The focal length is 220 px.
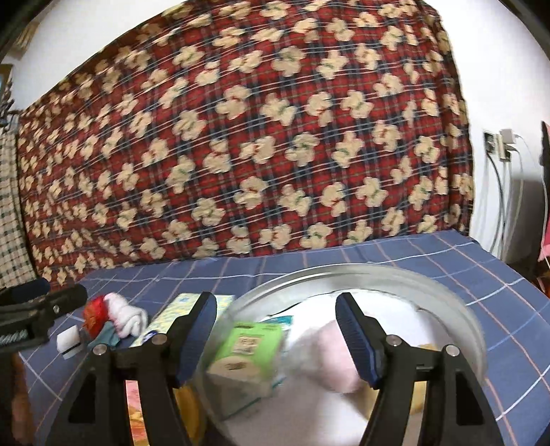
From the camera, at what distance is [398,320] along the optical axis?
228 mm

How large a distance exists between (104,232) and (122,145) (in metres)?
0.266

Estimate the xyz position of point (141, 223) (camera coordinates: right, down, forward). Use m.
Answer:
(-0.350, -0.003, 0.500)

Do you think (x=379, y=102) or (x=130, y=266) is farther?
(x=130, y=266)

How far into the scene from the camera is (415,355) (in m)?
0.059

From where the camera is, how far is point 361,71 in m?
0.399

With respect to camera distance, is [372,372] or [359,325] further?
[359,325]

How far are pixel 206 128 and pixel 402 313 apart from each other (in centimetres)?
49.3

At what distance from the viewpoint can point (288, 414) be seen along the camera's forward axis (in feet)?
0.454

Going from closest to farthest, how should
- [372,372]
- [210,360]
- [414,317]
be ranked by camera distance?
[372,372] < [210,360] < [414,317]

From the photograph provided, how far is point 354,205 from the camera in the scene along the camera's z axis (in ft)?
1.624

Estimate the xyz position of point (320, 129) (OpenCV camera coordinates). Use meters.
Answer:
(0.100, -0.206, 0.445)

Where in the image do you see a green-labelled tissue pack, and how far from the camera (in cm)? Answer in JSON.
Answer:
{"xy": [247, 353], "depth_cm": 15.4}

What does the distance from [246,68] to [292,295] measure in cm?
45.6

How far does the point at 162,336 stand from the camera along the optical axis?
0.069 m

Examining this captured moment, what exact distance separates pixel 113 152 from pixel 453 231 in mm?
941

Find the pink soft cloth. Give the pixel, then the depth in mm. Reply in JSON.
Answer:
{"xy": [337, 364], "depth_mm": 151}

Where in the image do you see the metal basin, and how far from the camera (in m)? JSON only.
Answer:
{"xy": [450, 307], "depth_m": 0.175}

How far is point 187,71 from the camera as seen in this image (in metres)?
0.407

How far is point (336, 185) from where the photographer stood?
484 millimetres
